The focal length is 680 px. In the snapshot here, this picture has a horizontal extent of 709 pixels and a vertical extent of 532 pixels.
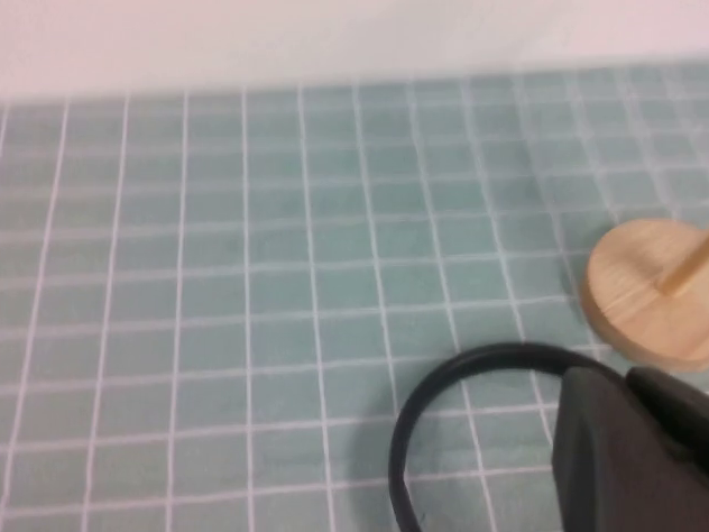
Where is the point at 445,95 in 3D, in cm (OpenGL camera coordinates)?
(8.5, 15.9, -63.9)

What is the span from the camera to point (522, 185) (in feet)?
1.892

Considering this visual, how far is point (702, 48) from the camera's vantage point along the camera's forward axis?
2.111 ft

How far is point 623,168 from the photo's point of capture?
1.937ft

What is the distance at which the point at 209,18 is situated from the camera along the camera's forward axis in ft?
1.816

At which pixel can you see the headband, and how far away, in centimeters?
(445,377), 45.9 centimeters

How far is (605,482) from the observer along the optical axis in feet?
0.249

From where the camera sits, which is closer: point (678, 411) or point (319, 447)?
point (678, 411)

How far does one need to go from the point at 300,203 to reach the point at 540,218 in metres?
0.196

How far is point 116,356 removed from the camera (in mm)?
472

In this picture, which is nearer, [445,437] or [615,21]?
[445,437]

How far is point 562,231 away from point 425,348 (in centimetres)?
15.9

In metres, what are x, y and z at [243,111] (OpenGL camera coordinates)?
(-0.100, 0.140, -0.620)

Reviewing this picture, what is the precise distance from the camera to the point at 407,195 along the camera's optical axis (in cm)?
56.7

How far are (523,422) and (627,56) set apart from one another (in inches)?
15.03

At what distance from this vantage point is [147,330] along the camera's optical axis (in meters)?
0.485

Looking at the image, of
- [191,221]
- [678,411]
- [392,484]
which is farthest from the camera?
[191,221]

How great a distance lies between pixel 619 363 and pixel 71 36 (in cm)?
49.0
